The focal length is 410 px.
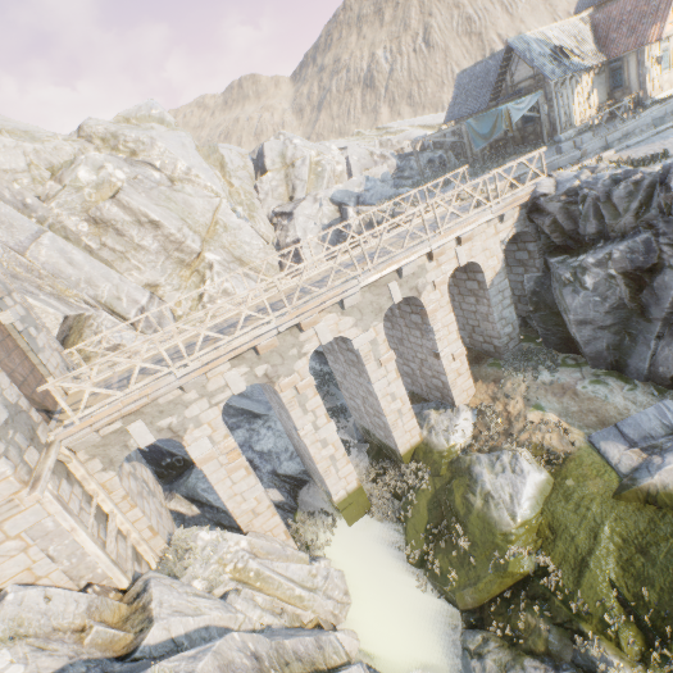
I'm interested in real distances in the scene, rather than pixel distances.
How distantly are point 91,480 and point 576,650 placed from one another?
40.2 feet

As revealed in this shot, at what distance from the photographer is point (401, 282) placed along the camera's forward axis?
14072 millimetres

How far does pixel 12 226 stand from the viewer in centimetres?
1930

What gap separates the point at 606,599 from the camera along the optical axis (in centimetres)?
918

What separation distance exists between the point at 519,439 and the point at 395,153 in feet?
110

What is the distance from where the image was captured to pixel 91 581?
912 centimetres

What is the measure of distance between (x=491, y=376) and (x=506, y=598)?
8335mm

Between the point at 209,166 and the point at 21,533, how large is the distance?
2914cm

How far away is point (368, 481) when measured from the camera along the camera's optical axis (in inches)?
653

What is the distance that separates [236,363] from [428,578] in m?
8.60

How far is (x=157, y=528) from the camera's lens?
12.2 meters

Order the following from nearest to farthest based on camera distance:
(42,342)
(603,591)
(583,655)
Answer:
(583,655) < (603,591) < (42,342)

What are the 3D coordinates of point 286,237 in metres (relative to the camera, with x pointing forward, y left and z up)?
(30.51, 3.55, 7.19)

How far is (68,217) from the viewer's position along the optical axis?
23.5 meters

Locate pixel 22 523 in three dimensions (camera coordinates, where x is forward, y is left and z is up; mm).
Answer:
(8376, 6132, -3687)

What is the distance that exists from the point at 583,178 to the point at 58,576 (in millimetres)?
18608

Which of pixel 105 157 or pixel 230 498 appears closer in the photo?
pixel 230 498

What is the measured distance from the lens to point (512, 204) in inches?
598

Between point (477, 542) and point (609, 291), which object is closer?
point (477, 542)

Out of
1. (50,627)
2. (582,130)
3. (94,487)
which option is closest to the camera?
(50,627)

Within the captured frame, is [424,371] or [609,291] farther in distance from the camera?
[424,371]

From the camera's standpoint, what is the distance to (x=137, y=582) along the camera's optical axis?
915 cm

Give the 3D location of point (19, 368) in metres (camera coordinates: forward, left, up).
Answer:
(11.89, 8.69, -0.90)
